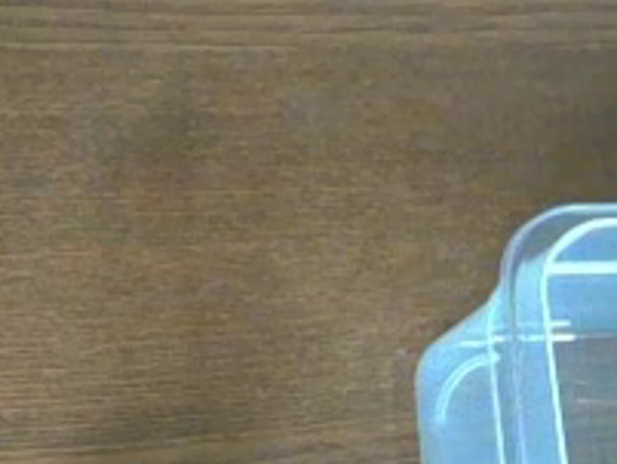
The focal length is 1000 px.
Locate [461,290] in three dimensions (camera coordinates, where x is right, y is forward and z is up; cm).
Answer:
(4.9, 34.7, -2.0)

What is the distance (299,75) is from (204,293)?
0.087 m

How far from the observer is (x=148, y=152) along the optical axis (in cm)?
33.8

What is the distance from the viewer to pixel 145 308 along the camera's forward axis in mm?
319

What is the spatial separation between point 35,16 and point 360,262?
0.141m

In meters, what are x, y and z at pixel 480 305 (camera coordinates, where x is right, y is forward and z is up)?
(0.055, 0.347, -0.025)

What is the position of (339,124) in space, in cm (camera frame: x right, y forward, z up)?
(0.9, 35.8, 3.7)

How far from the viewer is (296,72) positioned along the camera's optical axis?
0.361 meters

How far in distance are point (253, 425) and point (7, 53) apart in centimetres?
15.2

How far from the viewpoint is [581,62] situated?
38.8 centimetres

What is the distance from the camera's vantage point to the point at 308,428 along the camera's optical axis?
1.047ft

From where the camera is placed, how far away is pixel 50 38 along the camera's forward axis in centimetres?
34.4

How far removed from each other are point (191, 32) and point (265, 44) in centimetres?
2.6

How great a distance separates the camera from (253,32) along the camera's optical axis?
362 millimetres

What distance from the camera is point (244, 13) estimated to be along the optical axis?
1.195 feet

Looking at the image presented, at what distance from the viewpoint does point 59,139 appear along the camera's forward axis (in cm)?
33.2

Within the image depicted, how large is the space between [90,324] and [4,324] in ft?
0.090
